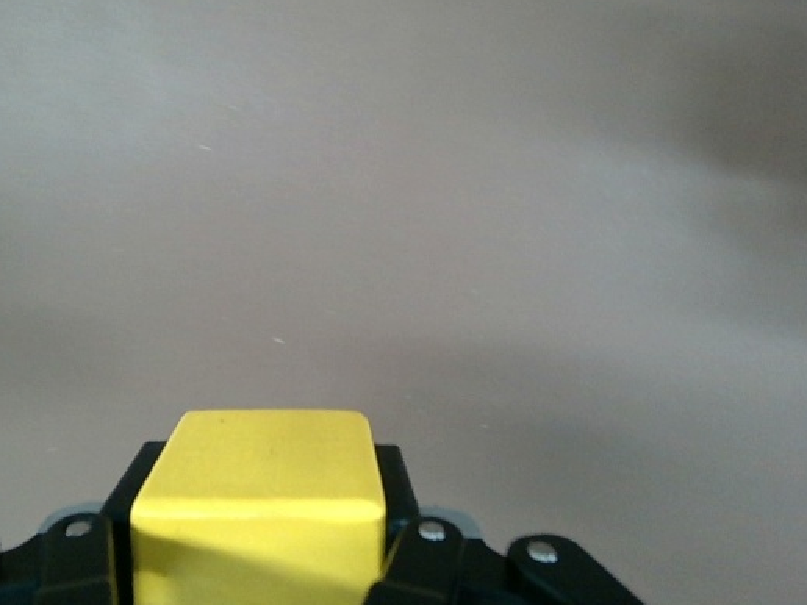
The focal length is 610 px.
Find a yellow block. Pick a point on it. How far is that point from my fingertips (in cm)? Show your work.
Where the fingertips would meet: at (275, 477), depth ≈ 16.4 cm
Yellow block: at (257, 513), depth ≈ 11.9 cm
Ahead = object depth - fingertip depth = 11.9 - 16.4 = -4.5 cm
Right of the fingertips ≈ -0.1 cm
Down from the fingertips ≈ -0.9 cm
Total distance = sqrt(ahead^2 + right^2 + down^2) = sqrt((-4.5)^2 + (-0.1)^2 + (-0.9)^2) = 4.6 cm
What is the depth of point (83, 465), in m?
0.450
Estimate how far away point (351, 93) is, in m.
0.414
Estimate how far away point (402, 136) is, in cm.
41.5
